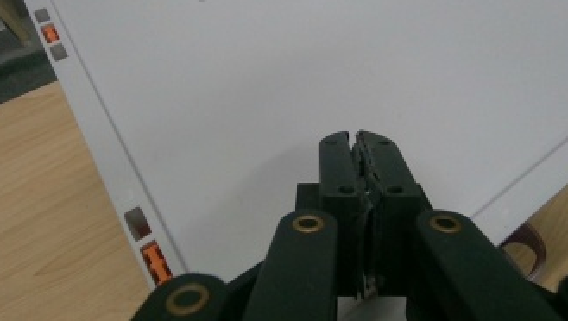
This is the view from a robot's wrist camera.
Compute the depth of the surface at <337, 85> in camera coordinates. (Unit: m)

0.134 m

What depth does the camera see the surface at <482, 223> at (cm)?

9.2 cm

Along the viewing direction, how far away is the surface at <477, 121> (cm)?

12.1 cm

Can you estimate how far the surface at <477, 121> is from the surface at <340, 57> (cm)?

5.4 cm

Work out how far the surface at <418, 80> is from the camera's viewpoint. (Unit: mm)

132 mm

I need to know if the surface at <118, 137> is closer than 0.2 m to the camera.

yes

